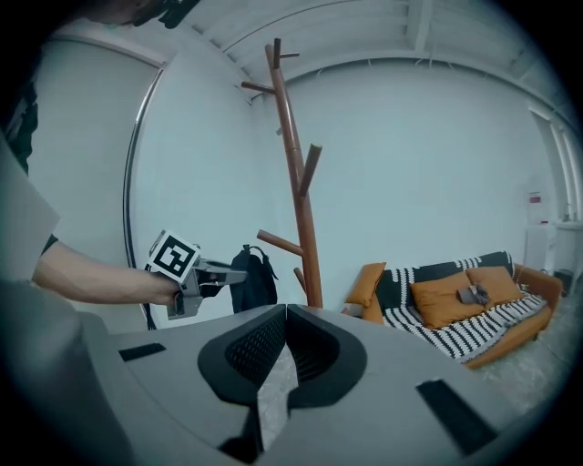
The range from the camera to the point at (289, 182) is 1185 millimetres.
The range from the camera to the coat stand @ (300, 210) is 242 millimetres.
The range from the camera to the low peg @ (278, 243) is 239 millimetres.
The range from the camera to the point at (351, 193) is 1022 millimetres.
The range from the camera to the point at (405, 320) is 651 millimetres.
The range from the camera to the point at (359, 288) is 835 millimetres.
